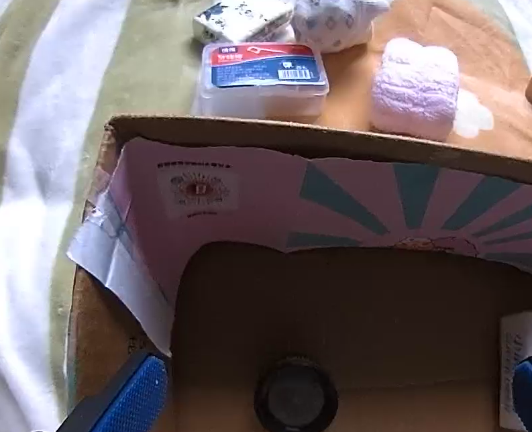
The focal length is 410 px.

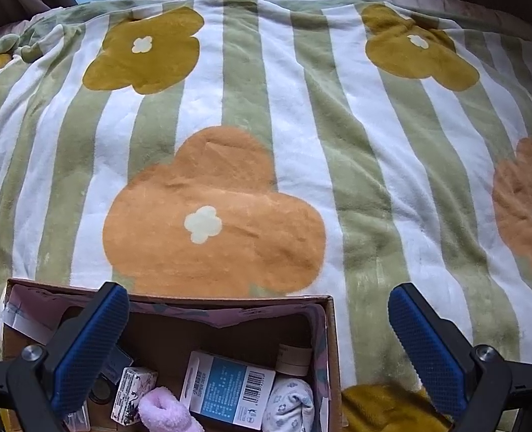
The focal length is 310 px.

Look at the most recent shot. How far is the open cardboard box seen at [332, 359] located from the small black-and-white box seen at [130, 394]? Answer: 19.2 centimeters
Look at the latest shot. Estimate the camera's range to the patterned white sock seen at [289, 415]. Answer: 23.0 centimeters
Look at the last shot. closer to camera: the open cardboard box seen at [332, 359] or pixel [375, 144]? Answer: the open cardboard box seen at [332, 359]
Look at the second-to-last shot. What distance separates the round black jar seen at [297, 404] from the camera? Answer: 18.2 centimeters
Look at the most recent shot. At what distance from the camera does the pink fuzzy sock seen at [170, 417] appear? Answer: 21.6 centimeters
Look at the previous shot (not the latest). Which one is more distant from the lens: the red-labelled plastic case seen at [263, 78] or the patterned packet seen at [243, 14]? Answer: the patterned packet
